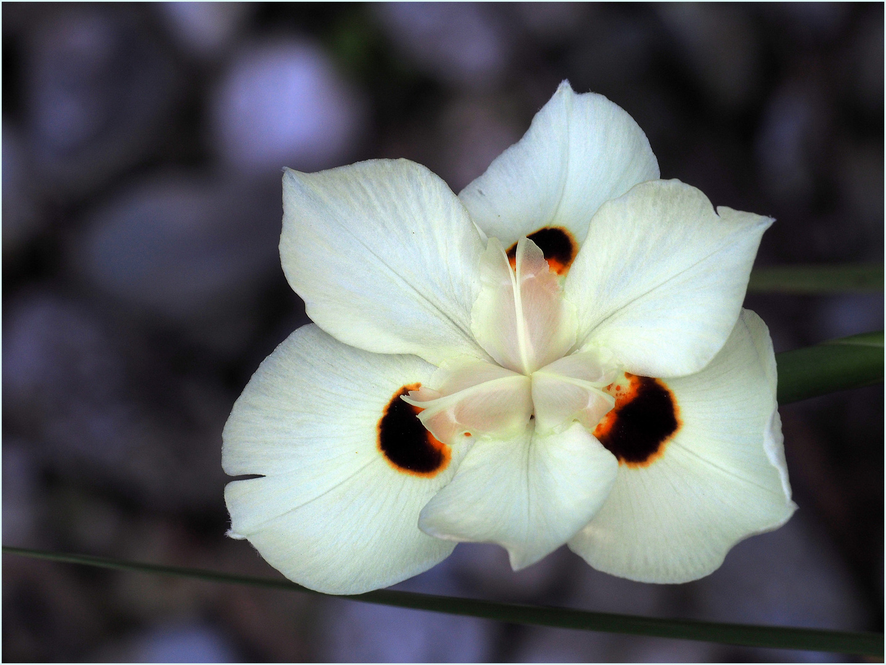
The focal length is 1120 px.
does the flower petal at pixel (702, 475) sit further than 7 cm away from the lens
yes
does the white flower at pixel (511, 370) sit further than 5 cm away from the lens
yes
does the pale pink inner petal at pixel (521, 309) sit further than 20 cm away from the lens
no
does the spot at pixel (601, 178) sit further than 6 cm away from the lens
yes
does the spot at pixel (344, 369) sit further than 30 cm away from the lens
no
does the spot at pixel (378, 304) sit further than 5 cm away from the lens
yes
